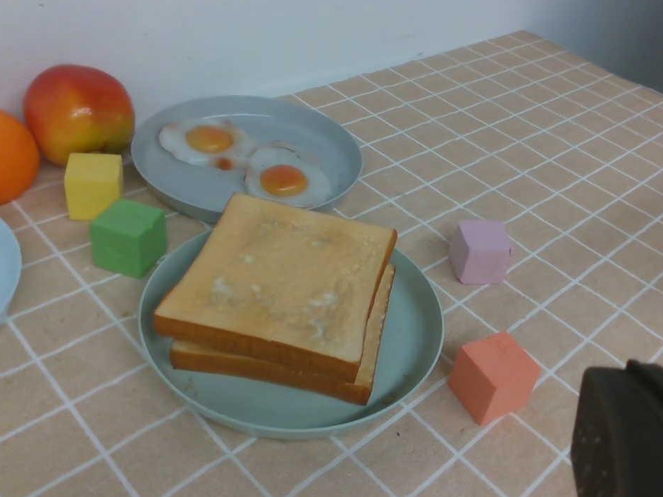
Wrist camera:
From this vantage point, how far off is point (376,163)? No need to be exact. 0.58 m
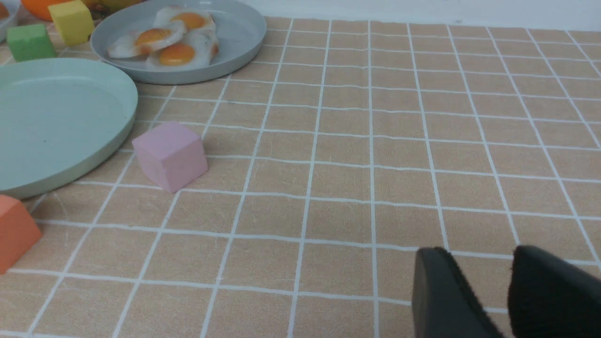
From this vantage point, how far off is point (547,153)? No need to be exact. 0.35 m
